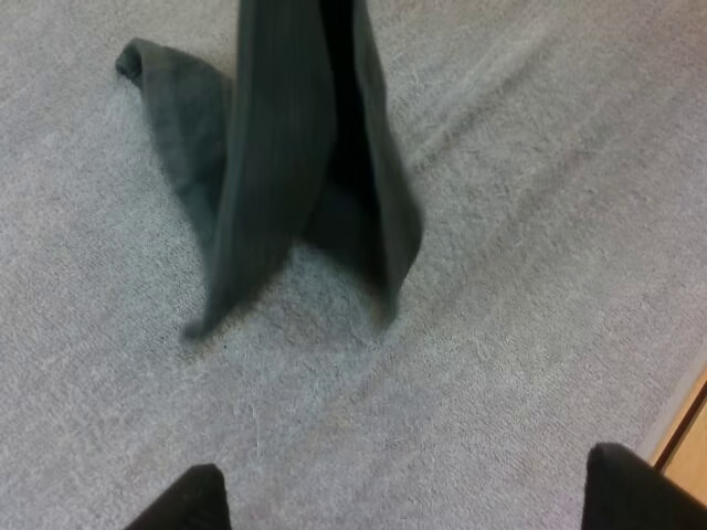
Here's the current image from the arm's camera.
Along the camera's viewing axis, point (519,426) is 37 cm out.
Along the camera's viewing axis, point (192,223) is 40 cm out.
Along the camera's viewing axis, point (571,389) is 38 cm out.
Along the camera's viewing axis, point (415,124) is 44 cm out.
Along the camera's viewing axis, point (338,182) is 42 cm out.
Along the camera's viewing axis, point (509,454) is 36 cm out.
